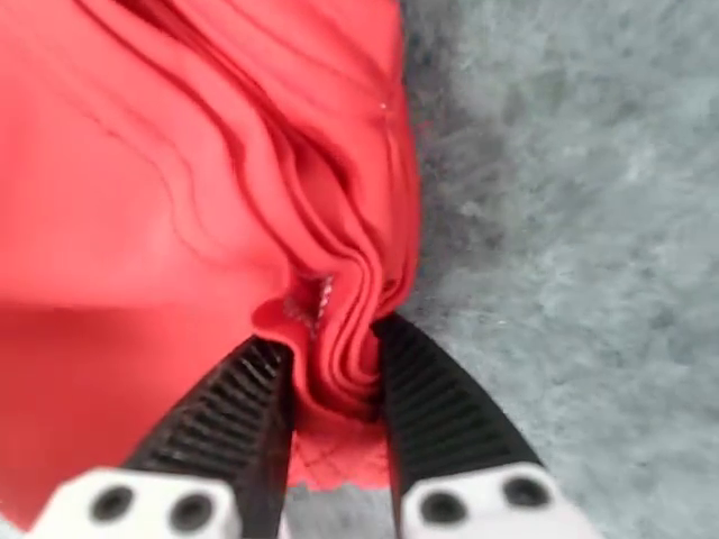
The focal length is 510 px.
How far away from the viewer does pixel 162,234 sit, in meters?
0.133 meters

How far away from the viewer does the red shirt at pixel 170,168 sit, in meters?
0.122 meters

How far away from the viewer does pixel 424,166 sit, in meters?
0.118 meters

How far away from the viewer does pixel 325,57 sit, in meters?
0.101 meters

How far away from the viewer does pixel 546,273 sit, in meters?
0.120 meters

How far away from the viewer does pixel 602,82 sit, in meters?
0.104 meters

